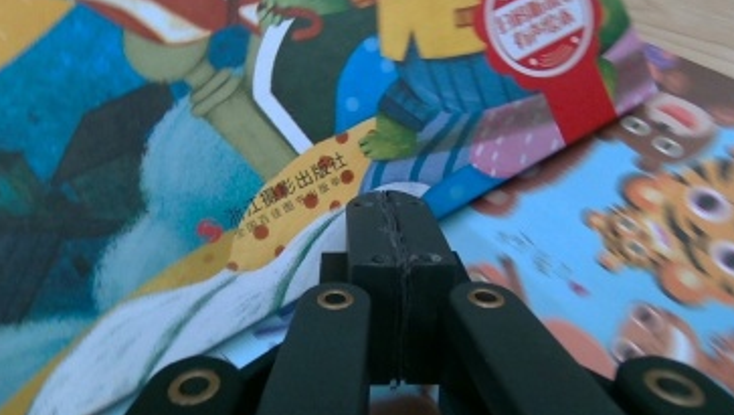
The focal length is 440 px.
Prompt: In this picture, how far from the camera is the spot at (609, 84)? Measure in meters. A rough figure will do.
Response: It's about 0.13 metres away.

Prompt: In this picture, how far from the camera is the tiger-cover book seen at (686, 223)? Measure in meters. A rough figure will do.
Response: It's about 0.11 metres away.

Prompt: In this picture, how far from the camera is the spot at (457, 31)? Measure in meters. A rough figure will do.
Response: It's about 0.13 metres away.

